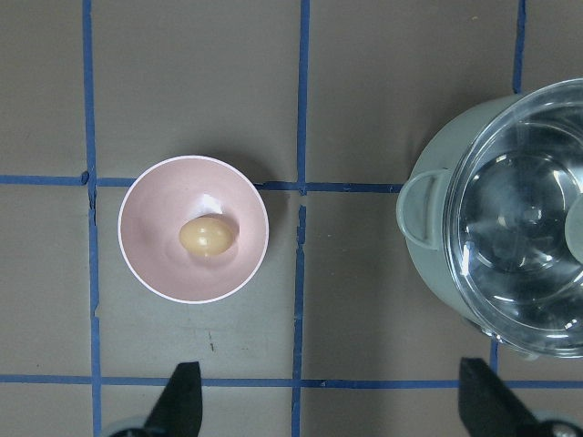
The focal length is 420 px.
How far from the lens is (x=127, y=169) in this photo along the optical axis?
481 mm

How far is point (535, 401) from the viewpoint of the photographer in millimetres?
519

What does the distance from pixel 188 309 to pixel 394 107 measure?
335 millimetres

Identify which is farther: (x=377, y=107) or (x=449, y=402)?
(x=449, y=402)

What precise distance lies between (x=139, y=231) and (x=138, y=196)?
4.2cm

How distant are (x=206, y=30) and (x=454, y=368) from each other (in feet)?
1.60

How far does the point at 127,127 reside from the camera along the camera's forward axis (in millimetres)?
475

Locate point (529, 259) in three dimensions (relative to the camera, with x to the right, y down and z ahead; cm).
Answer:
(25.3, 4.2, 45.3)

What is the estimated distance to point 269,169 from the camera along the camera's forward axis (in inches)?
19.06

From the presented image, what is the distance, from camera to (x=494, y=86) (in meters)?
0.48

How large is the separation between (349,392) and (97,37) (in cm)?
50.1

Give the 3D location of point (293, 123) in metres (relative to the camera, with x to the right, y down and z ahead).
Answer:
(0.000, -0.110, 0.479)

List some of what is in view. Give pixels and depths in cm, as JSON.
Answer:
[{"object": "egg", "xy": [206, 237], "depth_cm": 44.8}, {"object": "pot", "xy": [428, 219], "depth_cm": 37.7}]

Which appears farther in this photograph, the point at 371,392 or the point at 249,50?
the point at 371,392

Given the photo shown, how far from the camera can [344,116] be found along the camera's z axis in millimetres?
479

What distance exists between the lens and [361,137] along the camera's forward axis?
482mm

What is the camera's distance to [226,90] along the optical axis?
0.47 metres
